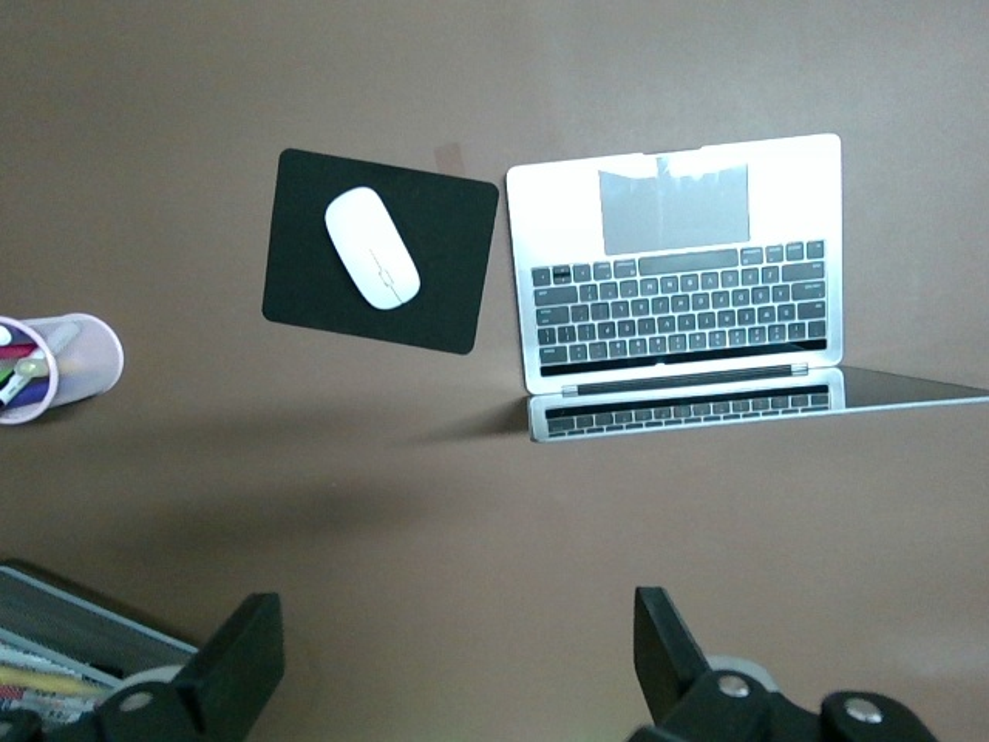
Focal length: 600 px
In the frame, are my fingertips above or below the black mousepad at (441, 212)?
below

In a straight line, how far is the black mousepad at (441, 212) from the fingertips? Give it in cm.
44.7 cm

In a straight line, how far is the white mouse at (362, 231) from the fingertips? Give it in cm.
43.4 cm

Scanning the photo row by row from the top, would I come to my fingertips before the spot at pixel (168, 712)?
yes

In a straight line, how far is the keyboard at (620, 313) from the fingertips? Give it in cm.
43.1 cm

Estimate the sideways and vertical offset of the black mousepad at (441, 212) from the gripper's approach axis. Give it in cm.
4.4 cm left; 18.0 cm up

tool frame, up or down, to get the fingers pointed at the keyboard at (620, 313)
up

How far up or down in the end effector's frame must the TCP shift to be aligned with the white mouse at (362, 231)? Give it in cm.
16.0 cm up

